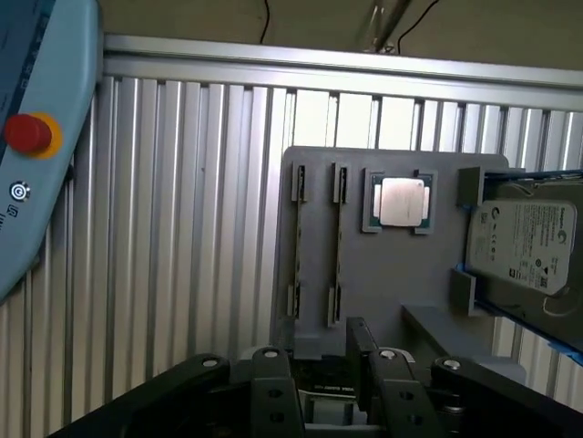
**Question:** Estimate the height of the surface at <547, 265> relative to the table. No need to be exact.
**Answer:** It's 0.11 m up.

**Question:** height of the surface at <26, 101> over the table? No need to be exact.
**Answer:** Its height is 0.05 m.

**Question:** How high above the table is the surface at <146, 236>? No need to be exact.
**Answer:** Its height is 0.00 m.

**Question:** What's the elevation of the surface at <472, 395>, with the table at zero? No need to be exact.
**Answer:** It's 0.25 m up.

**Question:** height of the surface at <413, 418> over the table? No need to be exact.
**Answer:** Its height is 0.27 m.

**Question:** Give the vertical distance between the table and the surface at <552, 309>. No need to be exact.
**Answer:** It's 0.12 m up.

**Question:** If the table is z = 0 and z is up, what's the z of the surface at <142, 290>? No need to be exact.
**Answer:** It's 0.00 m up.

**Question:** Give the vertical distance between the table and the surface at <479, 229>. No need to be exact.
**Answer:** It's 0.03 m up.

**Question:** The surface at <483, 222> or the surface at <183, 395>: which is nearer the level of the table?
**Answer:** It's the surface at <483, 222>.

